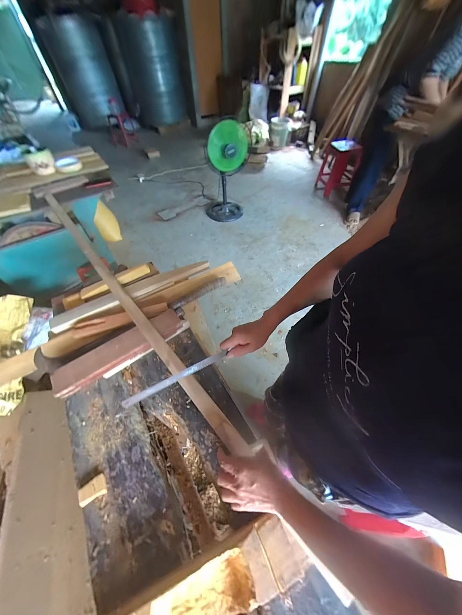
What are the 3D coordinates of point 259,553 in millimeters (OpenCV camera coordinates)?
(51, 443, 385)

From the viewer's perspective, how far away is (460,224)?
215mm

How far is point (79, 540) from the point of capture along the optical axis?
2.217ft

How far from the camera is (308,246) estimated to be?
6.638ft

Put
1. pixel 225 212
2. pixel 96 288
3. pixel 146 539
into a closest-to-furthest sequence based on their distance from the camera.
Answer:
pixel 146 539 → pixel 96 288 → pixel 225 212

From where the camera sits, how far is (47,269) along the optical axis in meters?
1.544

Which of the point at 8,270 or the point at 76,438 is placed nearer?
the point at 76,438

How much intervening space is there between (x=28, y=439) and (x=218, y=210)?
2.396 meters

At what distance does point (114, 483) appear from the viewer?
48.7 centimetres

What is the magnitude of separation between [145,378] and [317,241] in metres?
1.970

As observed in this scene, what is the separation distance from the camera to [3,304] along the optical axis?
47.53 inches

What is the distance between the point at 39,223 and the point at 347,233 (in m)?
2.557

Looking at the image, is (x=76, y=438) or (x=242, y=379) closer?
(x=76, y=438)

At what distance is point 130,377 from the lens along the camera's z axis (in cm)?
65.1

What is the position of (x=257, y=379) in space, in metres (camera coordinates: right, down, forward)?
(0.161, 0.440, 1.309)

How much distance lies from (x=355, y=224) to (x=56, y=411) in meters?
2.763

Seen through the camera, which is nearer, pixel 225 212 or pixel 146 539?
pixel 146 539

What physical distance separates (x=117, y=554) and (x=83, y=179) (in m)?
1.714

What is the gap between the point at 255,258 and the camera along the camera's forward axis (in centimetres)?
199.9

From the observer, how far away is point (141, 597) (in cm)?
36.7

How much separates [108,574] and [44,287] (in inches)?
72.20

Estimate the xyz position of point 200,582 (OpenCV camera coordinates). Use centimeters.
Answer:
(-5.6, 50.0, 38.9)

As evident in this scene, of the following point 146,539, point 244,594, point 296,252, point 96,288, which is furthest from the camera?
point 296,252
